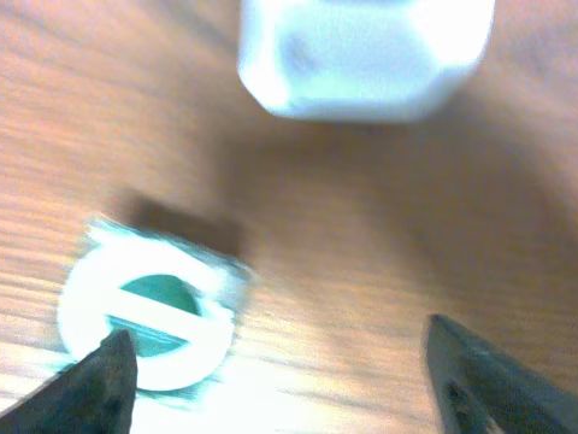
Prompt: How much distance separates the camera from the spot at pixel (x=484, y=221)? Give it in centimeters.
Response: 20.5

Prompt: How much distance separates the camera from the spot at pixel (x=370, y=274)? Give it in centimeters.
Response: 19.2

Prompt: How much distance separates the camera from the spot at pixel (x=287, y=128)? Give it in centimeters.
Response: 19.4

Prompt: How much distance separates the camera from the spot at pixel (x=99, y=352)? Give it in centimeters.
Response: 7.8

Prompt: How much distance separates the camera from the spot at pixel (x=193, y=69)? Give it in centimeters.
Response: 19.1

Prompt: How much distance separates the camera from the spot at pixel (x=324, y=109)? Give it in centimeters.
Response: 19.8

